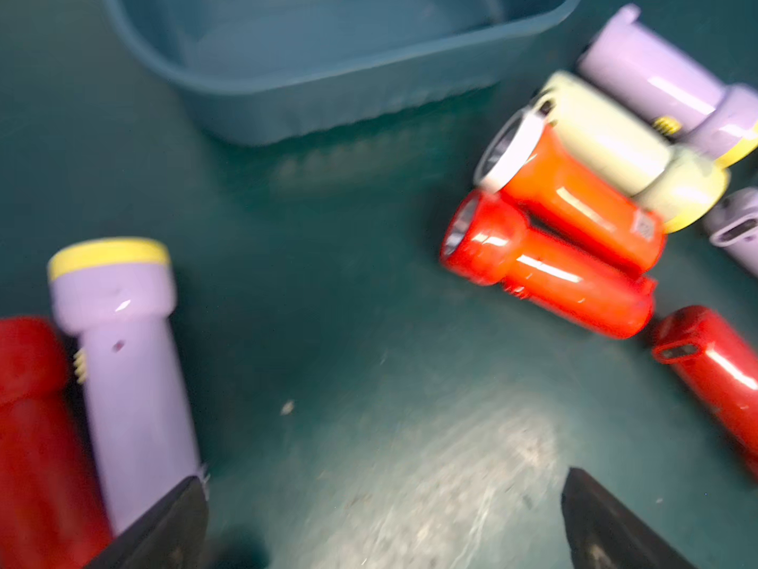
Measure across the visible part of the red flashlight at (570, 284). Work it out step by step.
True size ≈ 12.3 cm
Opposite edges: (452, 221), (644, 325)
Apparent size = sqrt((644 - 452)^2 + (325 - 221)^2) = 218 px
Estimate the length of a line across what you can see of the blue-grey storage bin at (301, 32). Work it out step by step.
True size ≈ 18.5 cm
Opposite edges: (121, 38), (532, 38)
Apparent size = 532 - 121 = 411 px
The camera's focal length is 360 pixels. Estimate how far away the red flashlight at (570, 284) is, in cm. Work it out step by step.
Depth = focal length * true size / apparent size = 360 * 12.3 / 218 = 20.3 cm
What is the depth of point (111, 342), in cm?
14.8
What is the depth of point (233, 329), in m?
0.19
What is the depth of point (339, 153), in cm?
22.1
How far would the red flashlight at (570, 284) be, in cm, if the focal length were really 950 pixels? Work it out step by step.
Depth = focal length * true size / apparent size = 950 * 12.3 / 218 = 53.6 cm
